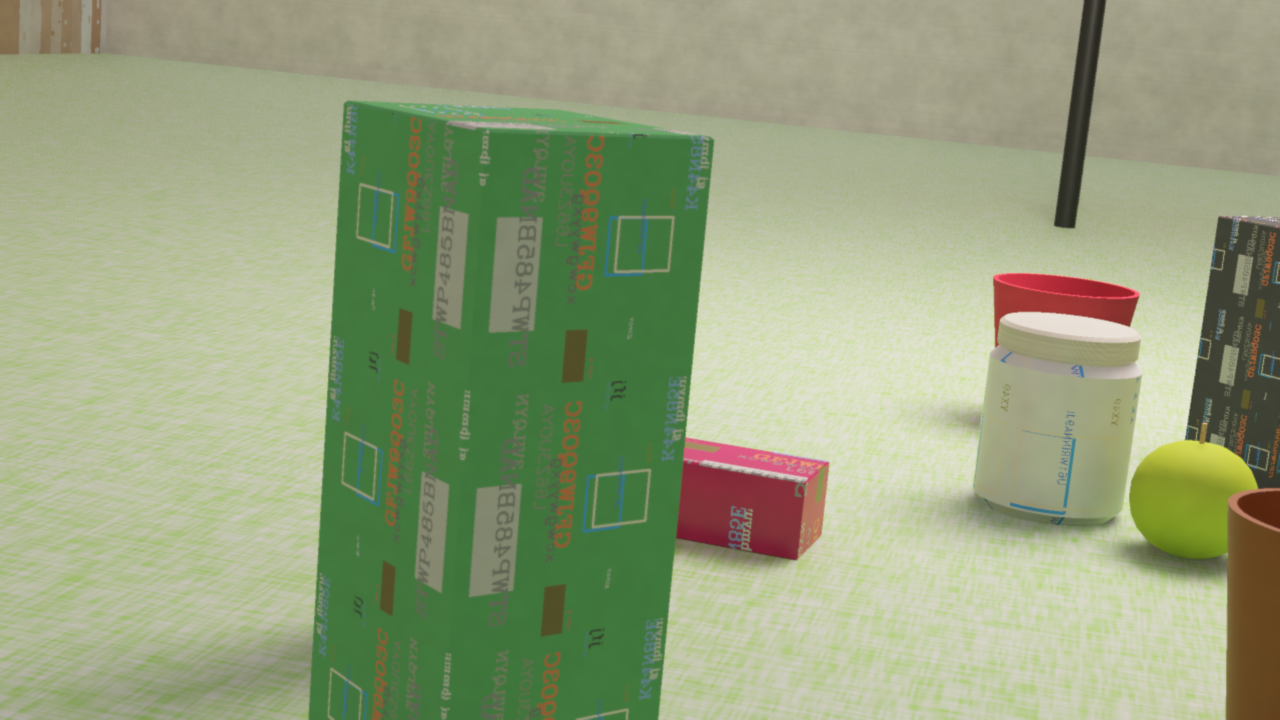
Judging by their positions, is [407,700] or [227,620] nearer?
[407,700]

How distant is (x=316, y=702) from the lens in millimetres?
514

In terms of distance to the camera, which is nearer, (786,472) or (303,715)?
(303,715)

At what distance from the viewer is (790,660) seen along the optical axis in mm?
709

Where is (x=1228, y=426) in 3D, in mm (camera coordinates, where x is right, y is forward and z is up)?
(344, 1074, -39)

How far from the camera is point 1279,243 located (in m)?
1.040

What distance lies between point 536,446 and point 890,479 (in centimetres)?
57.0

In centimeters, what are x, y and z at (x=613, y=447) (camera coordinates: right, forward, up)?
(-0.7, 47.4, -2.3)

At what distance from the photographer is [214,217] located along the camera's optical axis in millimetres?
1787

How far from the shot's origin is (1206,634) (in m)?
0.787

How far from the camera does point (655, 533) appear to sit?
48.9 cm

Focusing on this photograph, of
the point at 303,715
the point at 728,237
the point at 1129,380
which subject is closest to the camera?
the point at 303,715

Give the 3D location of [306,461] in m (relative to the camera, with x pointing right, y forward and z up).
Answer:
(-0.169, 0.932, -0.052)

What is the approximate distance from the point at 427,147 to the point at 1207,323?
2.439 feet

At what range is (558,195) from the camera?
44.7 centimetres

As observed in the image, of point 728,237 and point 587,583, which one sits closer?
point 587,583

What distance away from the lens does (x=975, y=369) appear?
135.1 centimetres

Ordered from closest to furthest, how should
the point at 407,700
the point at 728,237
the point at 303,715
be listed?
the point at 407,700 < the point at 303,715 < the point at 728,237

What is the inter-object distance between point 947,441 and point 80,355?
0.532 meters

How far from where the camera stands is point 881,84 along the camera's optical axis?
403.3 cm

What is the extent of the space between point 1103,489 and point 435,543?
55.8 cm

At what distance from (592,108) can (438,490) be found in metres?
3.630

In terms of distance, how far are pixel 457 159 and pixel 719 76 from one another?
12.232 feet
